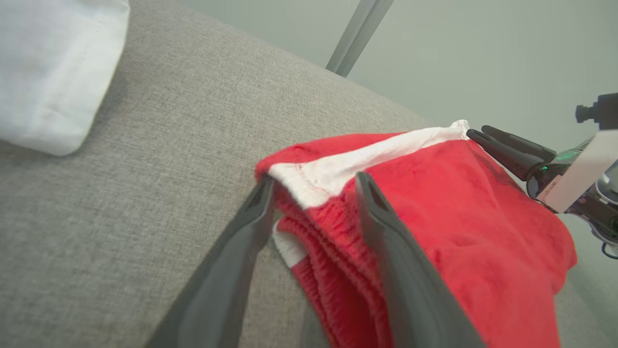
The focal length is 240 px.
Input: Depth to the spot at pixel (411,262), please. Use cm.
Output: ~6.6 cm.
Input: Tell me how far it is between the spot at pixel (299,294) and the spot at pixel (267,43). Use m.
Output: ~0.258 m.
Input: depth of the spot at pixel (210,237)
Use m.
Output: ~0.103 m.
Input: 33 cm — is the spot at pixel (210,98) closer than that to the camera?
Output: Yes.
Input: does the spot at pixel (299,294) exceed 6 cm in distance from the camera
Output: Yes.
